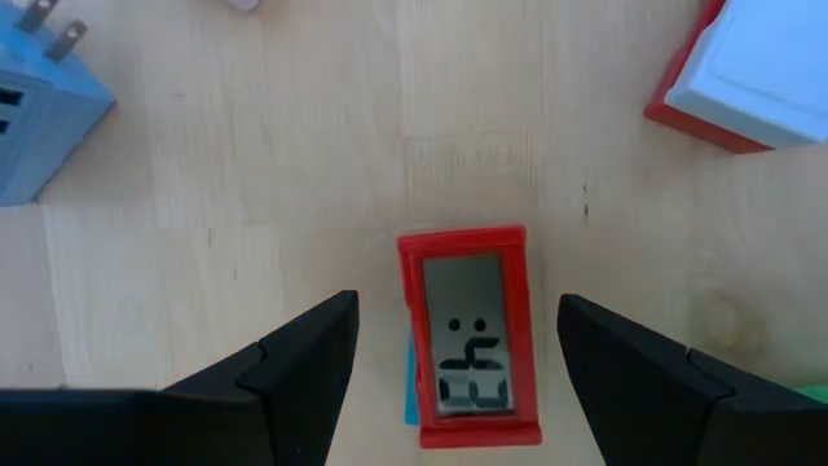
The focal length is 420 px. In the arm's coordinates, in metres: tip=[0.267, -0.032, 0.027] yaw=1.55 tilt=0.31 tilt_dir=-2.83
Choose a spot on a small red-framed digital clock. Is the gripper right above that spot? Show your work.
Small red-framed digital clock: pixel (468, 334)
Going straight down, the gripper lands at: (456, 303)
Gap right in the image ≈ 0.004 m
Gap up in the image ≈ -0.009 m
Image right, in the arm's axes = (cos(yaw), sin(yaw)) = (cos(1.55), sin(1.55)) = (0.021, 1.000)
Image up, in the arm's axes = (-sin(yaw), cos(yaw)) = (-1.000, 0.021)
Move = gap right × image right + gap up × image up = 0.004 × (0.021, 1.000) + (-0.009) × (-1.000, 0.021) = (0.009, 0.004) m
Target = tip + move = (0.267, -0.032) + (0.009, 0.004) = (0.276, -0.028) m
Length of the move = √(0.009² + 0.004²) = 0.010 m
Lined up (within 0.02 m)? 0.010 < 0.02, so yes
